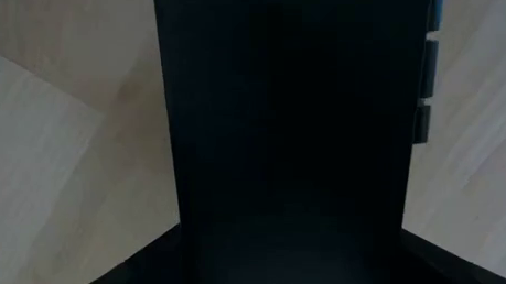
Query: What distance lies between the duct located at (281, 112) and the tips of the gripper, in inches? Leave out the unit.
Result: 1.9
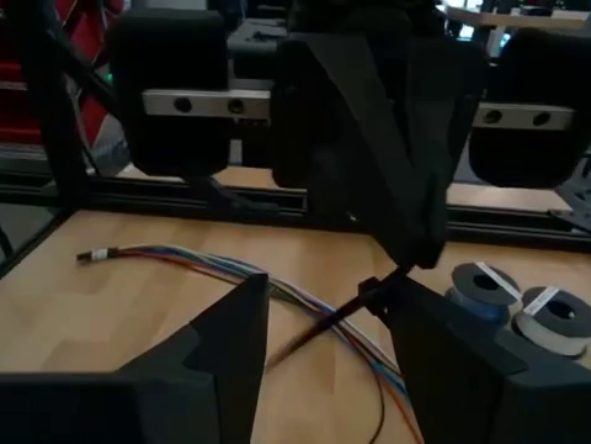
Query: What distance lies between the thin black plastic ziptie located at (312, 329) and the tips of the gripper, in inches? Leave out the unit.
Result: 11.3
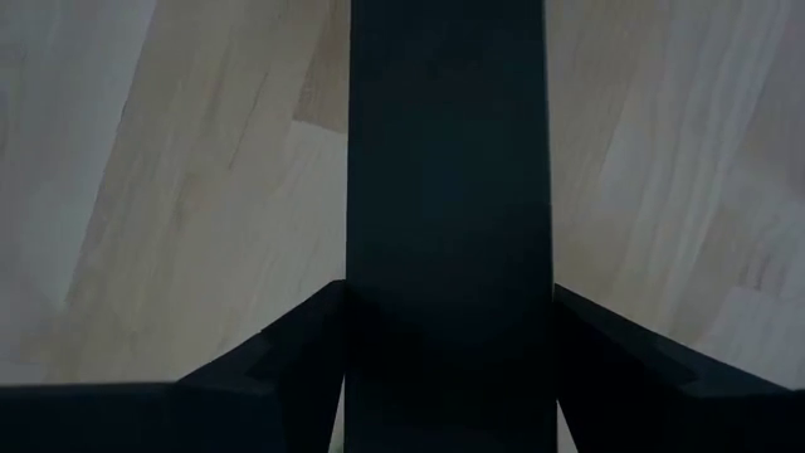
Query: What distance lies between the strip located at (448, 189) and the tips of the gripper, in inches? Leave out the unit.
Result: 1.2
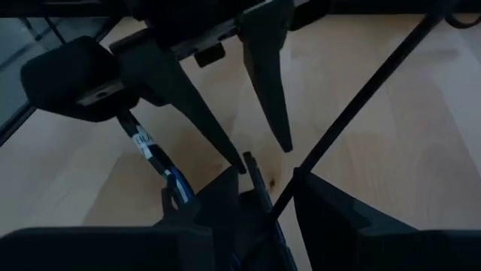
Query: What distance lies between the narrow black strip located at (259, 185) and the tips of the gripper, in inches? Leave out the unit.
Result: 1.9
